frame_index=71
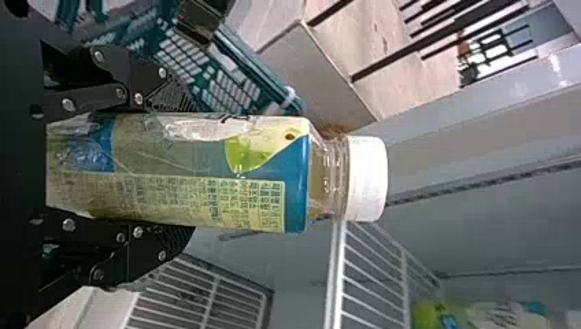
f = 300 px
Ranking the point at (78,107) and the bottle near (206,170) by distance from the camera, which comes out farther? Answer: the bottle near (206,170)
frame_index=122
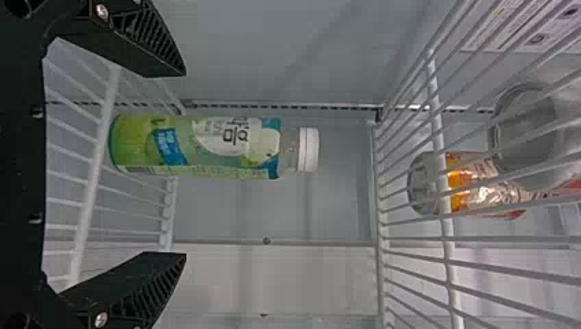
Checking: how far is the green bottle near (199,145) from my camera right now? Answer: around 244 millimeters
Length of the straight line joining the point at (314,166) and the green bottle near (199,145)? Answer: around 98 millimeters
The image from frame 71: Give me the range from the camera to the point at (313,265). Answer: around 585 millimeters
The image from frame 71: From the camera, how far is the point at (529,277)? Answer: around 464 millimeters
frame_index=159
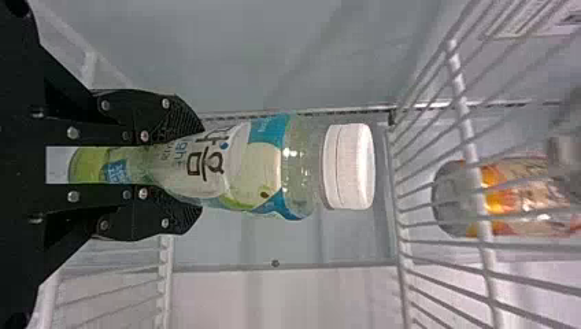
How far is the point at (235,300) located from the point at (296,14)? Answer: around 309 millimeters
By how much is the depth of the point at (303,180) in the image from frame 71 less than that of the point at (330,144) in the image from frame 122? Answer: 320 millimeters
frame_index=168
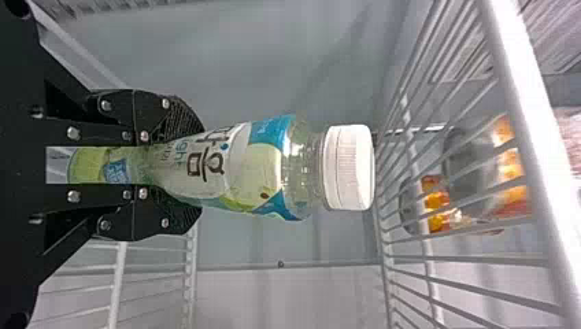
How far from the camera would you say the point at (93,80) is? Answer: around 271 millimeters
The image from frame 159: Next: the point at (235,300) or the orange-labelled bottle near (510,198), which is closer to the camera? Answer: the orange-labelled bottle near (510,198)
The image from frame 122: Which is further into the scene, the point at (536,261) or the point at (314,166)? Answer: the point at (536,261)
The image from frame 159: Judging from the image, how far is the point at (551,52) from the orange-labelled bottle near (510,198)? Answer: around 111 millimeters
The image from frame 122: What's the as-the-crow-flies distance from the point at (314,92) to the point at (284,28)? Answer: around 124 millimeters
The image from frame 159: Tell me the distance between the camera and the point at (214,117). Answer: around 376 millimeters
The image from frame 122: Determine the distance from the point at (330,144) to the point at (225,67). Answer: around 190 millimeters
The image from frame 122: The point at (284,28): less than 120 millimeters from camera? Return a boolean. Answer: false
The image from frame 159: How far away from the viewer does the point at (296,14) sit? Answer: around 215 millimeters
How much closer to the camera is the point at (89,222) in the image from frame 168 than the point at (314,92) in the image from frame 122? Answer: 258 millimeters
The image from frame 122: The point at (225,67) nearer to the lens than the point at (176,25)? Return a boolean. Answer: false
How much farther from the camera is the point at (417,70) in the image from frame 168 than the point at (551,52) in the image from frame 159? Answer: 126 millimeters
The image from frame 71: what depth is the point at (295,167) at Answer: around 124 millimeters
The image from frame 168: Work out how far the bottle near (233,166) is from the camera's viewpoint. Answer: around 143 millimeters
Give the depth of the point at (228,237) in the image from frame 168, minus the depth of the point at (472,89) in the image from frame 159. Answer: 132 millimeters
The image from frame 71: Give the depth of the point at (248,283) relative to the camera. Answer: around 765 millimeters
